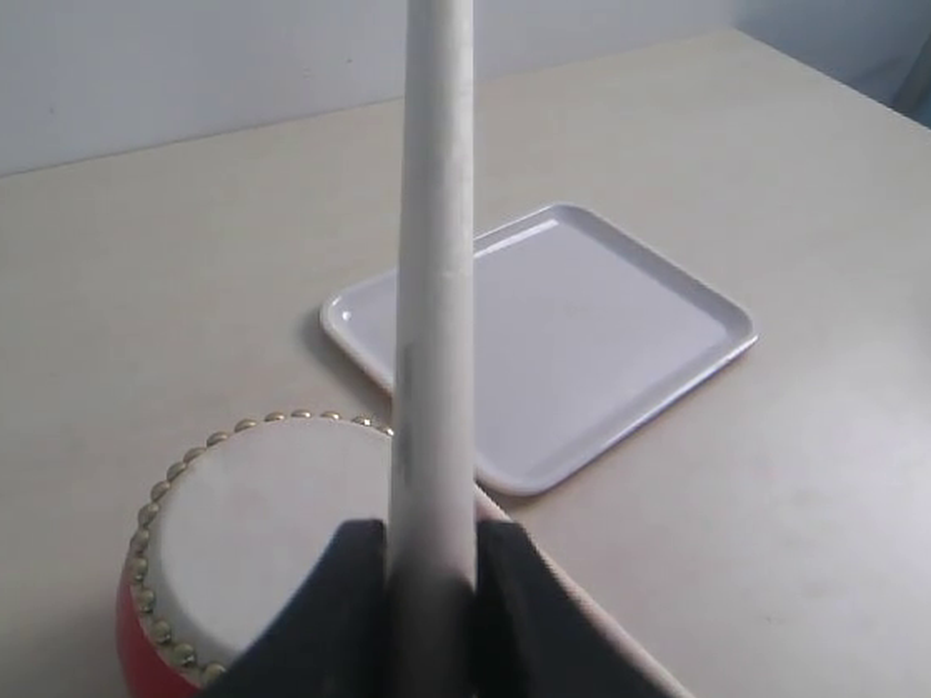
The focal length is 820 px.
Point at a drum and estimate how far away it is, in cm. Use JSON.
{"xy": [238, 523], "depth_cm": 28.7}
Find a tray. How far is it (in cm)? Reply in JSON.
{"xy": [593, 334], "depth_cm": 55.5}
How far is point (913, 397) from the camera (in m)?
0.546
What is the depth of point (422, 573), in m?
0.105
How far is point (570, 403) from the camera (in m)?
0.503
